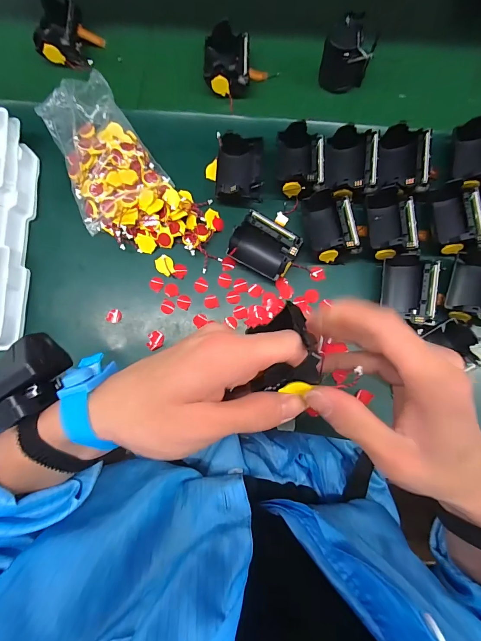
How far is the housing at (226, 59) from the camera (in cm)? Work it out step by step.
Opposite edges: (226, 20), (226, 97)
Real size ≈ 9.4 cm
Size in pixels = 97 - 20 = 77 px
Focal length ≈ 320 px
Depth = focal length × real size / size in pixels = 320 × 9.4 / 77 = 39.1 cm
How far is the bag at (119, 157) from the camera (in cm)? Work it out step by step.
Opposite edges: (53, 90), (193, 255)
Real size ≈ 24.8 cm
Size in pixels = √((193 - 53)² + (255 - 90)²) = 216 px
Depth = focal length × real size / size in pixels = 320 × 24.8 / 216 = 36.7 cm
